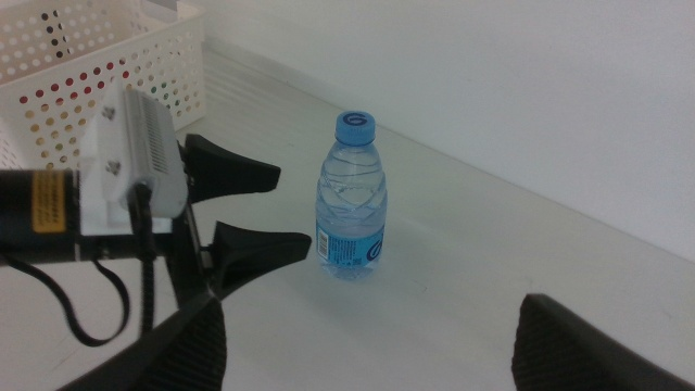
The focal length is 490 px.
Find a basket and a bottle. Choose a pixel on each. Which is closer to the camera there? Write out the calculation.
Basket: pixel (76, 42), depth ≈ 65.9 cm
Bottle: pixel (351, 188), depth ≈ 40.8 cm
Depths: 40.8 < 65.9
Answer: bottle
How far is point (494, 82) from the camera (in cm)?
55.0
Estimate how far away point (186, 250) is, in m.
0.292
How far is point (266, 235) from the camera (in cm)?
31.9
